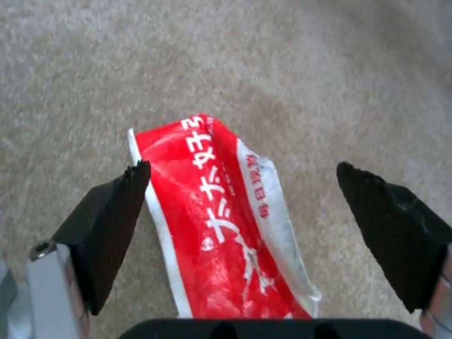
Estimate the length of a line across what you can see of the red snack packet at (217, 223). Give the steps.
Actual size ≈ 8.2 cm
Edges: (160, 241), (284, 204)
Size in the image = sqrt((284 - 160)^2 + (241 - 204)^2) = 129 px
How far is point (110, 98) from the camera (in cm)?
18.0
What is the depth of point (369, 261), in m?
0.241
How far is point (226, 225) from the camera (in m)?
0.169
